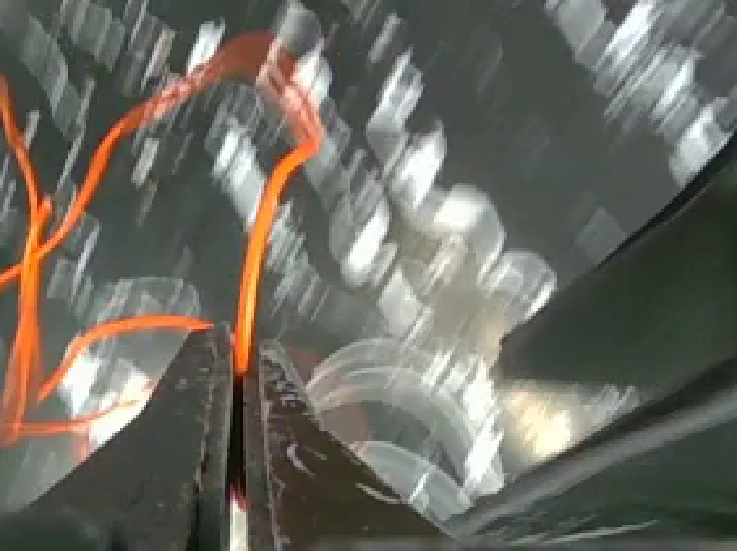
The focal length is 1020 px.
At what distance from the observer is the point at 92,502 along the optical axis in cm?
8.3

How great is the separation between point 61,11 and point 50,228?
95 mm

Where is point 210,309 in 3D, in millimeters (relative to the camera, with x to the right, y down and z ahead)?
(-66, 14, 420)

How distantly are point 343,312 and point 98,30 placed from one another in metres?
0.16

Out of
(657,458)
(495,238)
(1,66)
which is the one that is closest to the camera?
(657,458)

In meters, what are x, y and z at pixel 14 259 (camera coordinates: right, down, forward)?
(-0.142, -0.006, 0.396)

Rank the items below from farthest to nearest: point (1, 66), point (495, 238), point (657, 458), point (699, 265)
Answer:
point (495, 238) → point (1, 66) → point (699, 265) → point (657, 458)

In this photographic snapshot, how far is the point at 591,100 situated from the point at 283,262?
177mm

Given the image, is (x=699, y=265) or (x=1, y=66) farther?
(x=1, y=66)

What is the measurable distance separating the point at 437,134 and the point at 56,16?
0.582 feet

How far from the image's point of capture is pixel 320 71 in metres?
0.46

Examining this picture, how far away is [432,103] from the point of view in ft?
1.55

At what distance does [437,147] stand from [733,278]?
213mm

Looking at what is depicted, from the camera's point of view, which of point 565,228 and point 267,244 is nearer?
point 267,244

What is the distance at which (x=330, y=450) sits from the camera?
10.1 centimetres

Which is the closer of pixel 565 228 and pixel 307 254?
pixel 307 254

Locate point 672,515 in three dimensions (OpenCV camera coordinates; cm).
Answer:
(5.8, 4.6, 20.4)

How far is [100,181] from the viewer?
413 mm

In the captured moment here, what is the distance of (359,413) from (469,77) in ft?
1.27

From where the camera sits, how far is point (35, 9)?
41.6 cm

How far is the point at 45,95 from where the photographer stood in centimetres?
41.1

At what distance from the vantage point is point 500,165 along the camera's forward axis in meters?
0.48

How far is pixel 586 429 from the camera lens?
1.531 feet
